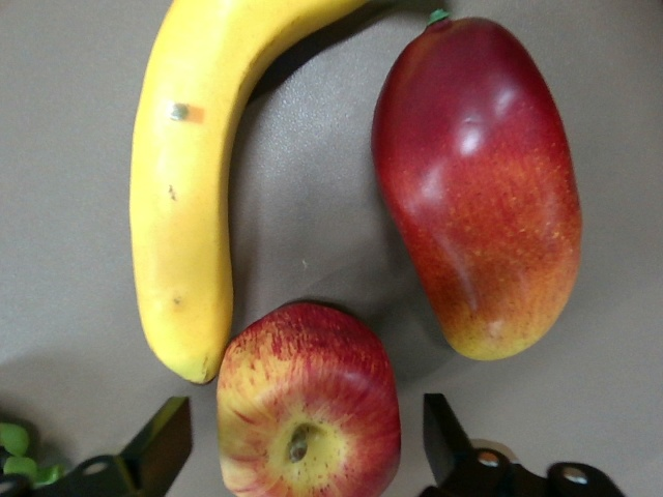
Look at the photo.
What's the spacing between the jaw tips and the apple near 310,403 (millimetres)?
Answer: Approximately 38 mm.
